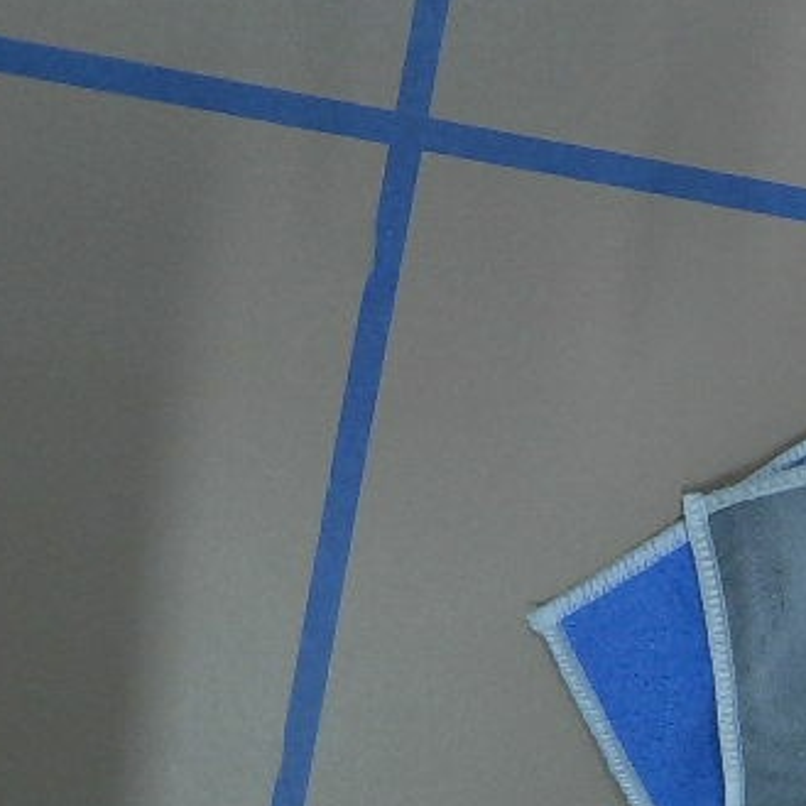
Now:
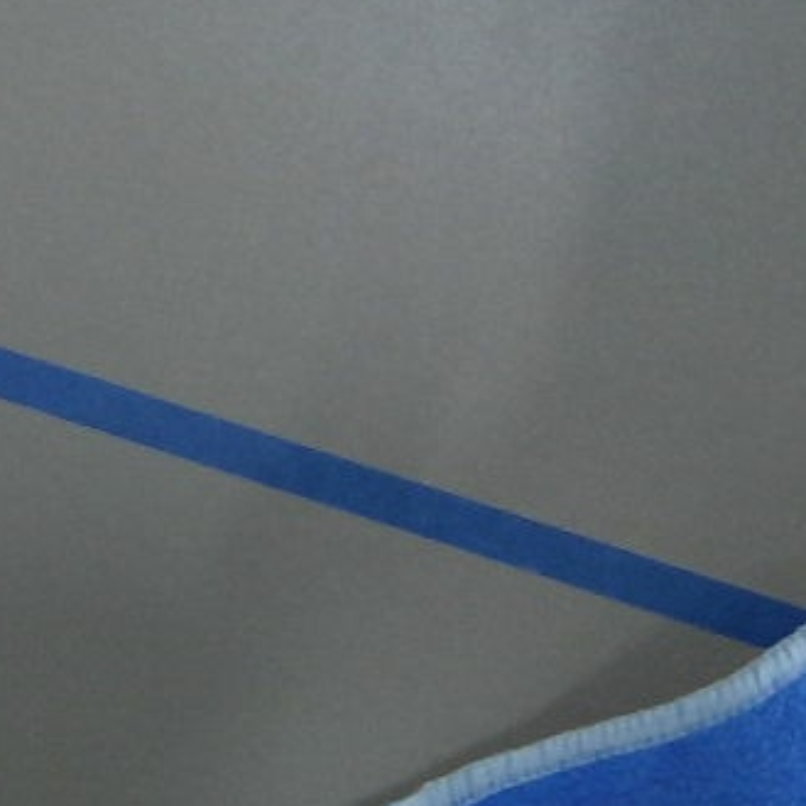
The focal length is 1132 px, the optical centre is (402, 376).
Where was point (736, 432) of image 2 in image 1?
out of view
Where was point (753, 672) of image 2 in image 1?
out of view
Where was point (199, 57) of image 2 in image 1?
out of view
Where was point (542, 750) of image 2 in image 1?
out of view
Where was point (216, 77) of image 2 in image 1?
out of view
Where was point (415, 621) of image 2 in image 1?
out of view
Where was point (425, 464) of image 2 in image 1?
out of view
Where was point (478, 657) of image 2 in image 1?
out of view
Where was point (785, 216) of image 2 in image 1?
out of view
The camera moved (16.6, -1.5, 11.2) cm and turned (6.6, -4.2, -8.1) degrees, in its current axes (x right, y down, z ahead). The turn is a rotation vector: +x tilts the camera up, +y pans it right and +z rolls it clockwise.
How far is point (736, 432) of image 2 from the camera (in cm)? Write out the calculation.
Match in image 1: out of view, so can't triangulate
Depth ≈ 22.8 cm
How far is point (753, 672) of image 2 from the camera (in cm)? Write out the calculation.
Match in image 1: out of view, so can't triangulate
Depth ≈ 20.9 cm
